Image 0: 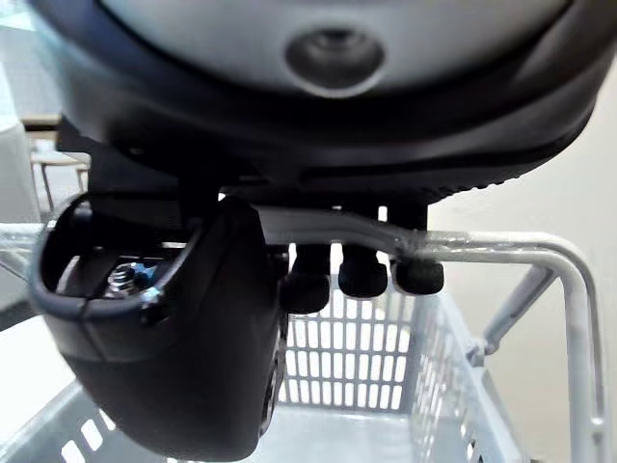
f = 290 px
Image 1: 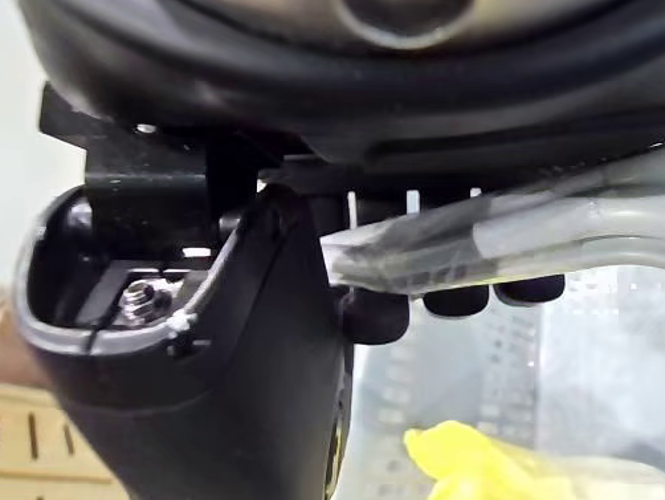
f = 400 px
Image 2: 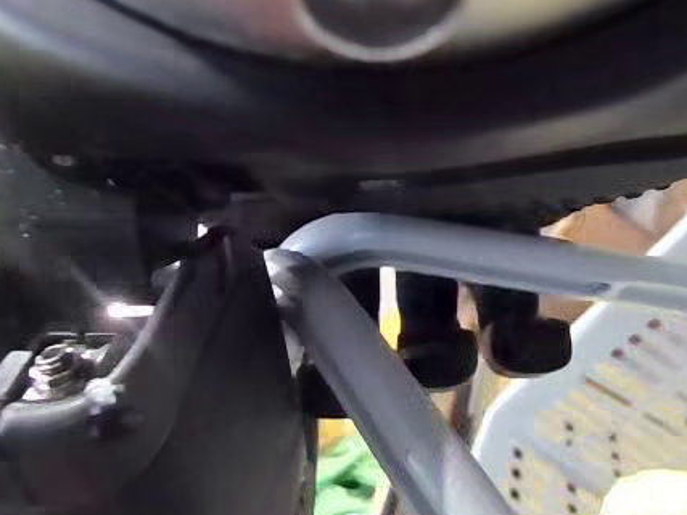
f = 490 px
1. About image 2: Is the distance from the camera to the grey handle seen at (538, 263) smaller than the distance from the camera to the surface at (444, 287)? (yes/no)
Yes.
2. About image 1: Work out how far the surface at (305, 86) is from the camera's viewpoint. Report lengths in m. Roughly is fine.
The camera is 0.05m from the surface at (305, 86).
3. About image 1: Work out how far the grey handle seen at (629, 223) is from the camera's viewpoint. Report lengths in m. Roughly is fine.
The grey handle seen at (629, 223) sits about 0.06m away.
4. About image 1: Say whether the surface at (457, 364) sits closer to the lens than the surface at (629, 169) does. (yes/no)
No.
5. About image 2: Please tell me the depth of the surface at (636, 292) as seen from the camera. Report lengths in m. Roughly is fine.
It's about 0.10m away.
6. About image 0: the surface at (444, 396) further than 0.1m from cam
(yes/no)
Yes.
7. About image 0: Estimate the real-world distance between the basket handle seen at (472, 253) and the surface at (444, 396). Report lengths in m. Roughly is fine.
Just about 0.19m.
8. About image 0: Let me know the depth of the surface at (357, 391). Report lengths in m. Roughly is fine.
0.31m, roughly.
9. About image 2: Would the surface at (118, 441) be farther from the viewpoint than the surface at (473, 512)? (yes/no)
No.
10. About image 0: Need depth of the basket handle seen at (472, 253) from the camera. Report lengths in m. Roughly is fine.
Depth: 0.10m.
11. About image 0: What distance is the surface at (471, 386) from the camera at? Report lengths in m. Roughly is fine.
Close to 0.18m.
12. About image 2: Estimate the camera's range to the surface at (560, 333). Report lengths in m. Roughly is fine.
0.11m or so.
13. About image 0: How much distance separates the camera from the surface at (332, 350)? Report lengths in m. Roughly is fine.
Somewhere near 0.34m.
